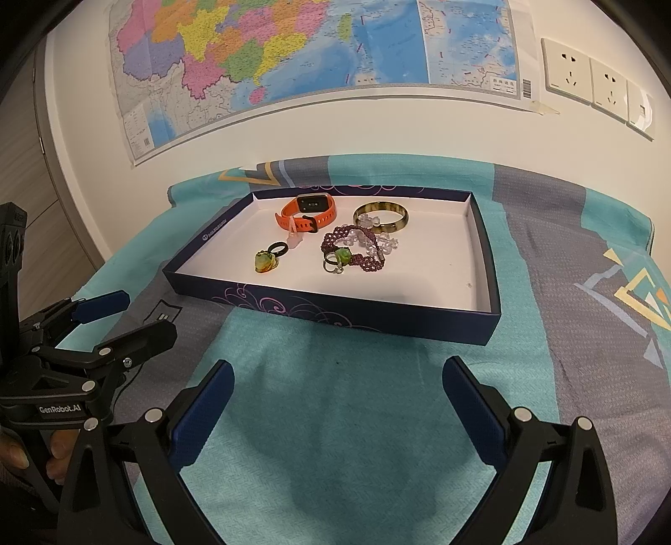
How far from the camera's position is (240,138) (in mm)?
395

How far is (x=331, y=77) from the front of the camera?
11.12 inches

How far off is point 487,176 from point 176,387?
0.428 meters

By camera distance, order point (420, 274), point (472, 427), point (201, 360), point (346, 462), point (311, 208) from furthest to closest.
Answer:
point (311, 208) → point (420, 274) → point (201, 360) → point (346, 462) → point (472, 427)

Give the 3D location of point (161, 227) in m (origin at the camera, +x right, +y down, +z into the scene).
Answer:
(-0.343, -0.122, 0.409)

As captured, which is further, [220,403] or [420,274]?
[420,274]

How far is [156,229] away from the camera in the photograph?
0.406m

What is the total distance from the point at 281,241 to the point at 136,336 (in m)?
0.193

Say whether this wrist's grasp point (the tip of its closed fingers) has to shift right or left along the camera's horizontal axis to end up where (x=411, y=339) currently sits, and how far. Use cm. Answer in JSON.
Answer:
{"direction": "right", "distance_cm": 4.8}

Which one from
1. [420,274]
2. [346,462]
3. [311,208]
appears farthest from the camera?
[311,208]

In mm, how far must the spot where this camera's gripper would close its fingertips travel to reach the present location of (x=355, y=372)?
29

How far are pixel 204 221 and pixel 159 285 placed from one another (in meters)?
0.157

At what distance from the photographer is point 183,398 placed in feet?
0.243

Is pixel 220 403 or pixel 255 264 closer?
pixel 220 403

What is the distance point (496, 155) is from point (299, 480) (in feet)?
1.389

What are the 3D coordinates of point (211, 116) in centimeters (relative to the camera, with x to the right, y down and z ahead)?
(-24.4, -33.8, 37.2)

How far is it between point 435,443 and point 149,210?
0.888 m

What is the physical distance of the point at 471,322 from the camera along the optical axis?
136 millimetres

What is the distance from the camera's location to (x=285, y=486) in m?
0.104

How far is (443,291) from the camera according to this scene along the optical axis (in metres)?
0.187

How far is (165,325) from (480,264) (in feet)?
0.750

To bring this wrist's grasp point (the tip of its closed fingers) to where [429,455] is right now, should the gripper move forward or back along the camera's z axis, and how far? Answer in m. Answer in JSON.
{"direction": "back", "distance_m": 0.023}

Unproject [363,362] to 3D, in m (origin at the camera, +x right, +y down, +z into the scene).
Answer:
(0.017, 0.045, 0.157)

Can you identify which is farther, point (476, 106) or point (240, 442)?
point (476, 106)

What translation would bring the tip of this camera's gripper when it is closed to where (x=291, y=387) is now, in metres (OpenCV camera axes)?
(-0.029, 0.024, 0.021)

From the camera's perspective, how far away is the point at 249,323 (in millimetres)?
194

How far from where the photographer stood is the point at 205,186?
1.523ft
